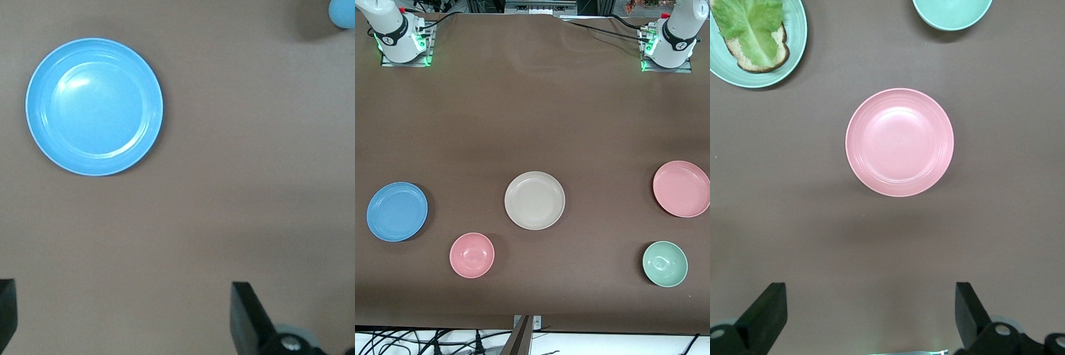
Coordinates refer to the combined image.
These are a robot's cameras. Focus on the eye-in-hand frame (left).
The blue plate at [95, 107] width in cm? 19.9cm
